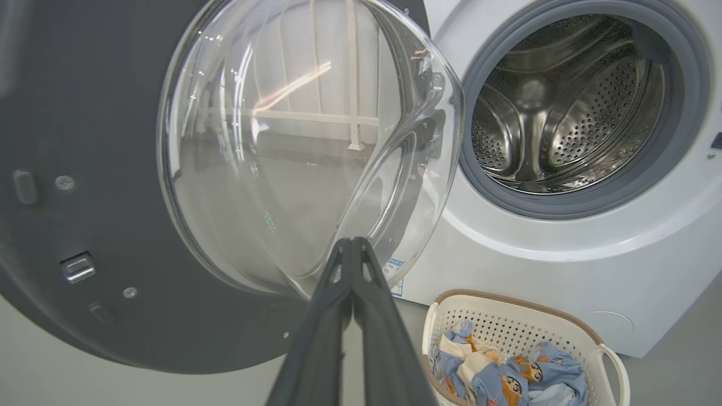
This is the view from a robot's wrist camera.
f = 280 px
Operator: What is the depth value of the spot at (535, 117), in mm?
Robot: Roughly 658 mm.
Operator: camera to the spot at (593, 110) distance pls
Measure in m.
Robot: Roughly 0.594 m.
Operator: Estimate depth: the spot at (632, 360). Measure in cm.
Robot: Roughly 52.6 cm.
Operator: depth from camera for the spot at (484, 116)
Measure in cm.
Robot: Roughly 70.3 cm.
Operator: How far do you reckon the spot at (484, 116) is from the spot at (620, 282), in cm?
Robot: Roughly 44.5 cm.
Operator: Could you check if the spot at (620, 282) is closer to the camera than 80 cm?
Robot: Yes.
